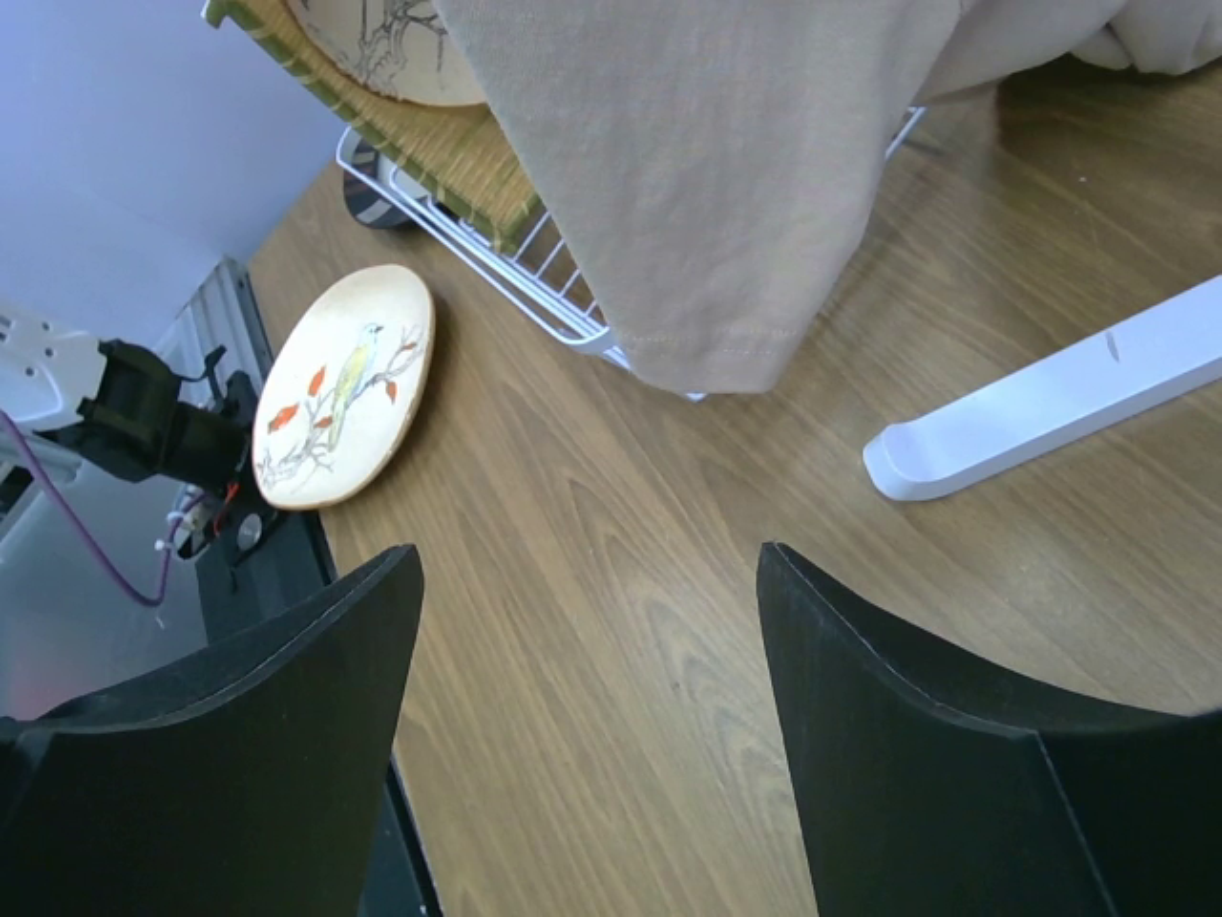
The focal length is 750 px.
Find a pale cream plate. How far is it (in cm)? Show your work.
Pixel: (346, 383)
Opposite edges: (286, 507), (405, 267)
Apparent size = √((405 - 286)² + (507 - 267)²) = 268 px
Actual size ≈ 19.9 cm
Distance from the camera = focal length × actual size / apparent size = 750 × 19.9 / 268 = 55.7 cm
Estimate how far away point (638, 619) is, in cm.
37.6
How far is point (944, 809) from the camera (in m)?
0.06
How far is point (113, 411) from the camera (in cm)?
52.4
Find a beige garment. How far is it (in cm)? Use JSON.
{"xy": [697, 138], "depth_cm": 18.8}
